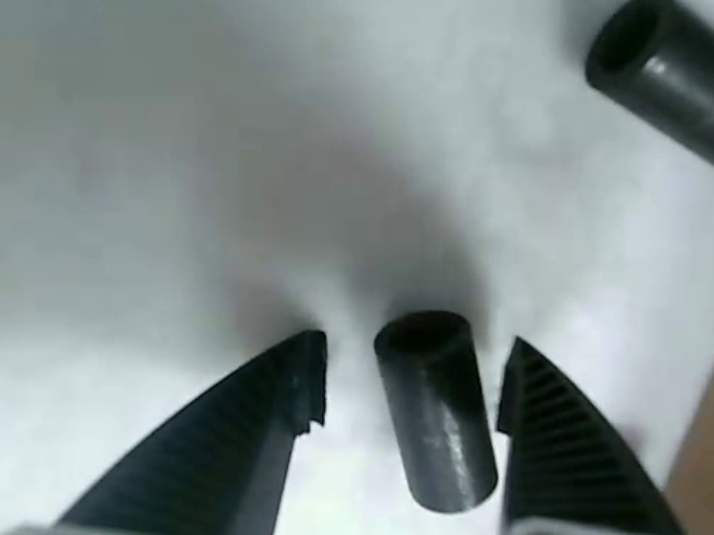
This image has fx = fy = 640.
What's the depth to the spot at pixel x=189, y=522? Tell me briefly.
Depth: 3.3 in.
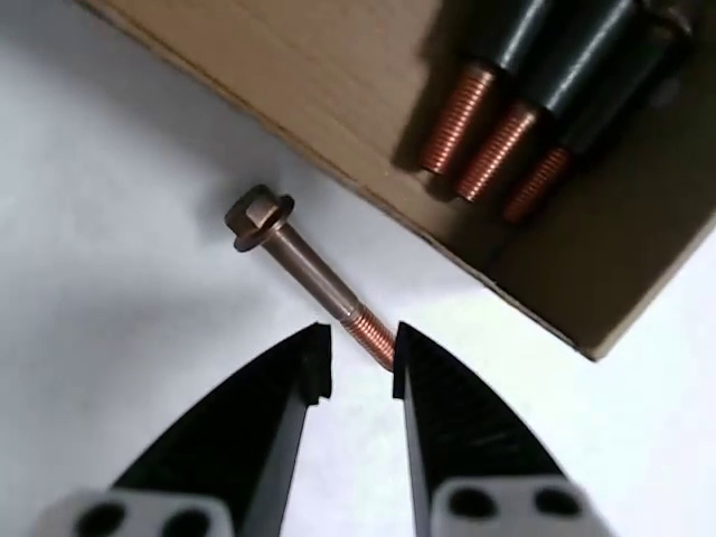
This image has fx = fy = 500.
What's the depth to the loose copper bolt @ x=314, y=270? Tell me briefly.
Depth: 5.9 in.
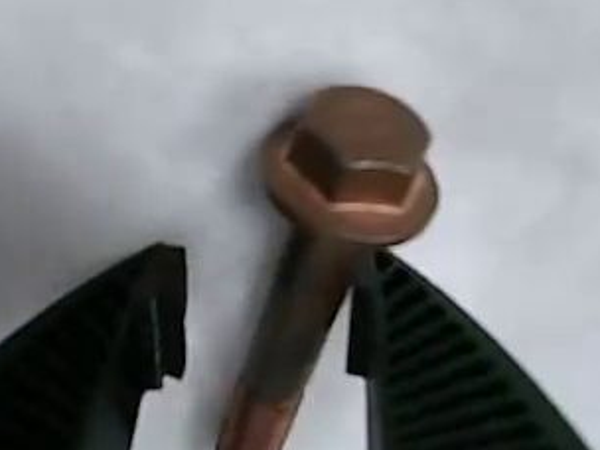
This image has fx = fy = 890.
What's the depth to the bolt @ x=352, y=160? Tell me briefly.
Depth: 4.1 in.
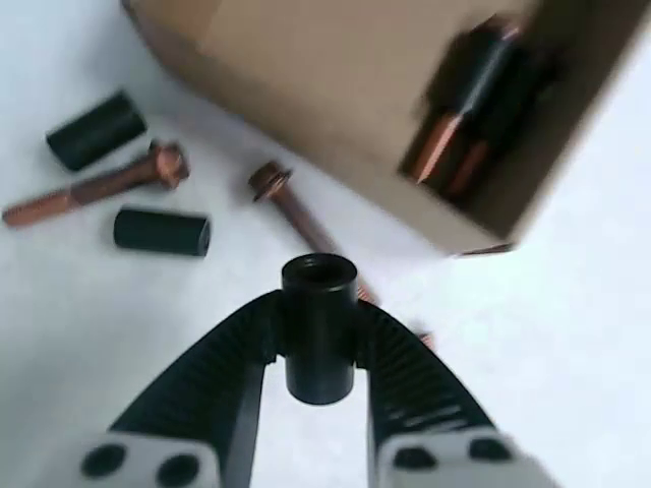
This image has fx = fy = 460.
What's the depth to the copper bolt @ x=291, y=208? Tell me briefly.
Depth: 7.2 in.
